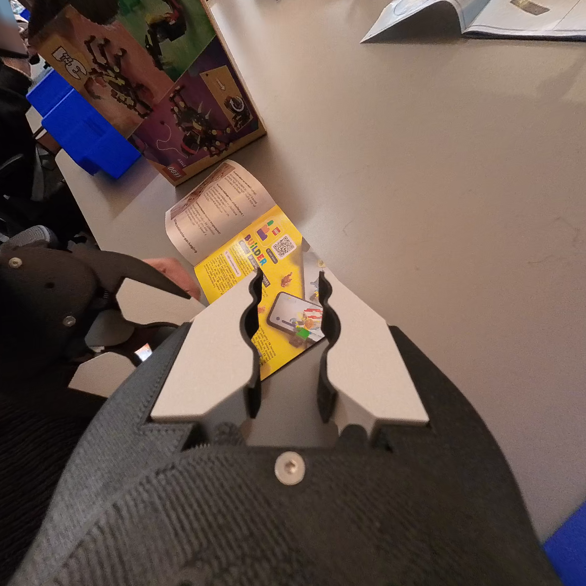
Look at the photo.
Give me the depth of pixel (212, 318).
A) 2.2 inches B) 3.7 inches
B
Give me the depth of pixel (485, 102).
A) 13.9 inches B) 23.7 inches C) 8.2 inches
C
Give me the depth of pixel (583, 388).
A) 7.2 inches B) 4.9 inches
B
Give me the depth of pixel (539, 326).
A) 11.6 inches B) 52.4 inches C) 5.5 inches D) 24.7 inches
C
